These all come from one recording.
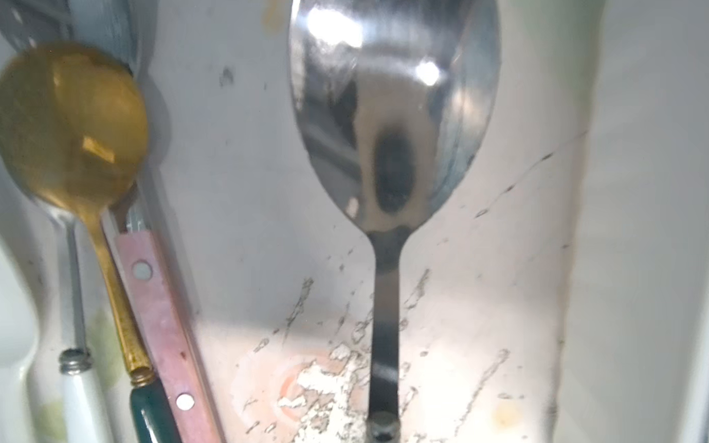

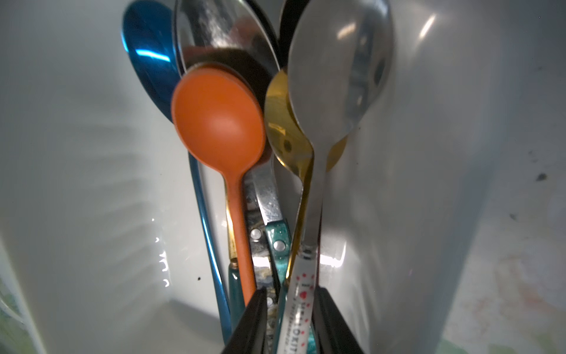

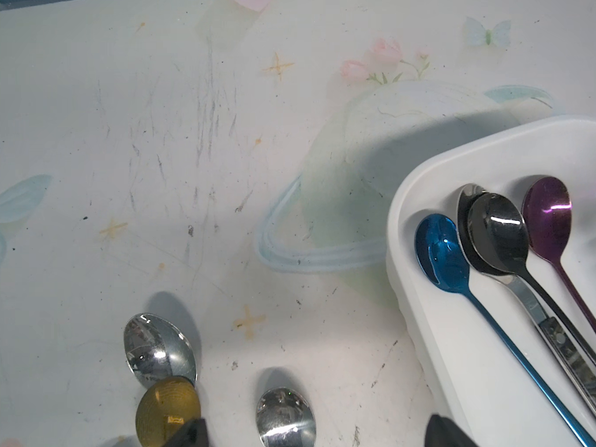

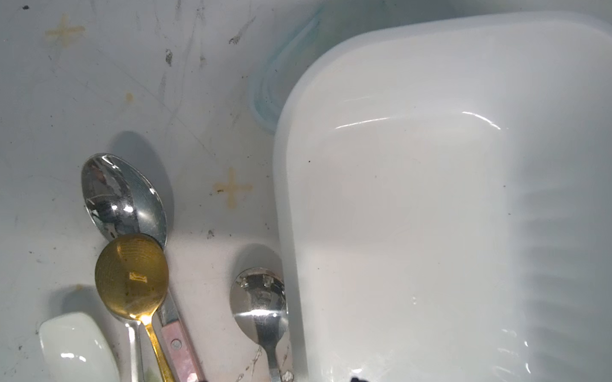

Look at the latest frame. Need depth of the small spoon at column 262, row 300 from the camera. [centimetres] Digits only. 15.2
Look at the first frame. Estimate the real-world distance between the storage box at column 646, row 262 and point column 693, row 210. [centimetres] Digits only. 1.7
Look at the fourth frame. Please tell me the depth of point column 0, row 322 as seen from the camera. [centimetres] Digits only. 15.6
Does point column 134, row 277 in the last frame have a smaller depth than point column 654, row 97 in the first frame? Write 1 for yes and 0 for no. 0
